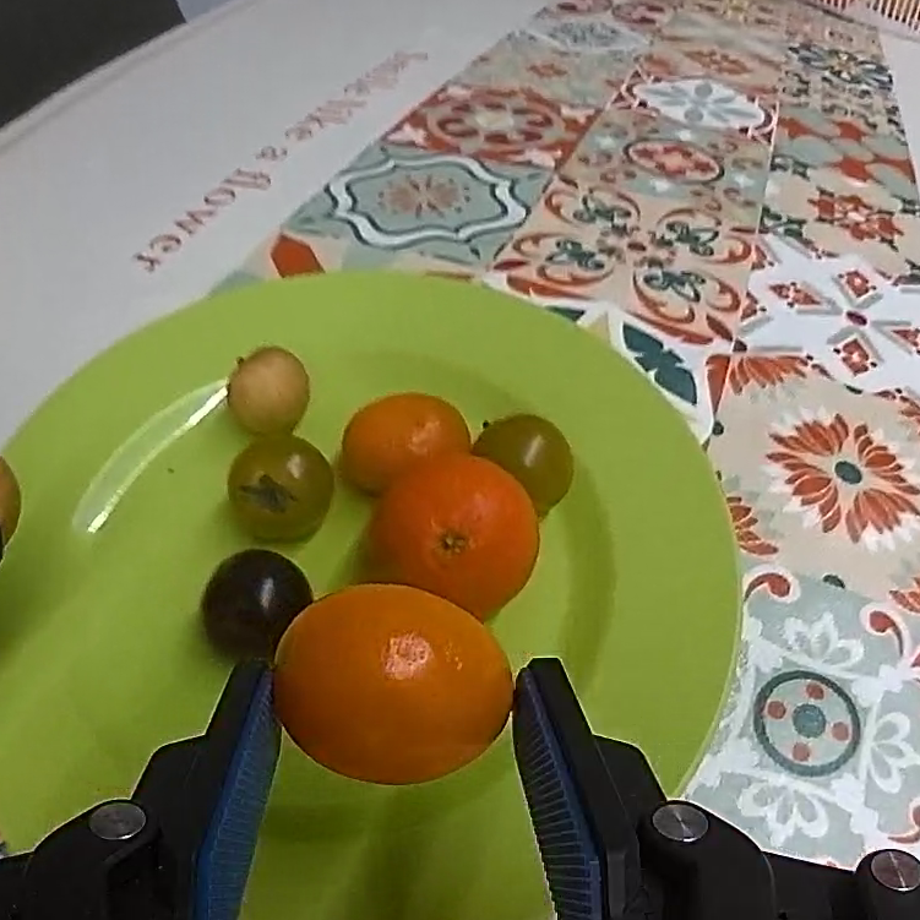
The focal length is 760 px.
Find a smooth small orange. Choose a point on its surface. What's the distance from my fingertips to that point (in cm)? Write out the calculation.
Where the fingertips would meet: at (404, 683), depth ≈ 12.9 cm
Smooth small orange: at (396, 684), depth ≈ 10.2 cm
Forward = object depth - fingertip depth = 10.2 - 12.9 = -2.7 cm
Right of the fingertips ≈ -0.1 cm
Down from the fingertips ≈ -0.8 cm
Distance = sqrt(forward^2 + right^2 + down^2) = sqrt((-2.7)^2 + (-0.1)^2 + (-0.8)^2) = 2.8 cm
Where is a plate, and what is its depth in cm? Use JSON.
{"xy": [76, 662], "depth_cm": 18.7}
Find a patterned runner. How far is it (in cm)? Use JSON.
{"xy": [681, 159], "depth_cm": 34.9}
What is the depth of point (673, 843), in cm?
6.9
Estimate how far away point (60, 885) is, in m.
0.06
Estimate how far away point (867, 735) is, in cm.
16.4
